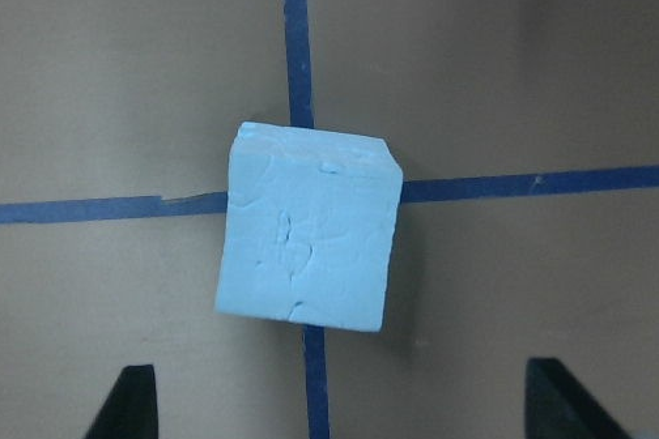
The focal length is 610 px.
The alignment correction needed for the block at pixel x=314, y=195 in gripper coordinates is 0.5 cm left and 4.0 cm up.
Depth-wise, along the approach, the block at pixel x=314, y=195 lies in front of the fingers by 4.8 cm.
